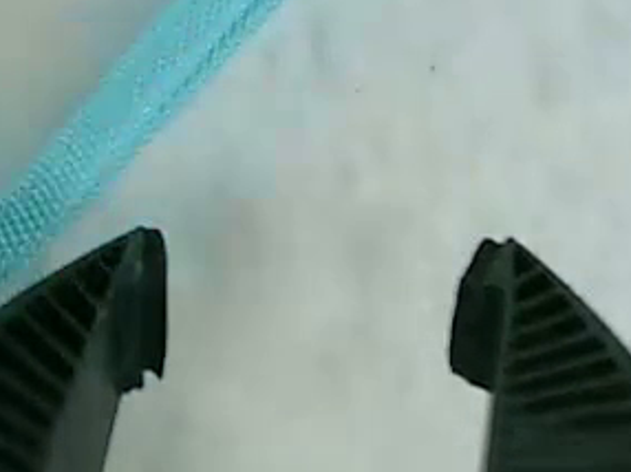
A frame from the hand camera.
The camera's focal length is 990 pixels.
<question>Find the depth of the spot at [226, 351]. Report lengths in centimeters. Return JSON.</question>
<answer>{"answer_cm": 19}</answer>
<question>Find the depth of the spot at [60, 12]. Report lengths in centimeters. Return JSON.</question>
<answer>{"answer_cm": 20}</answer>
<question>Find the depth of the spot at [493, 232]. Report lengths in centimeters. Return JSON.</question>
<answer>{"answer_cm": 20}</answer>
<question>Find the depth of the spot at [45, 256]. Report lengths in centimeters. Return JSON.</question>
<answer>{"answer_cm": 19}</answer>
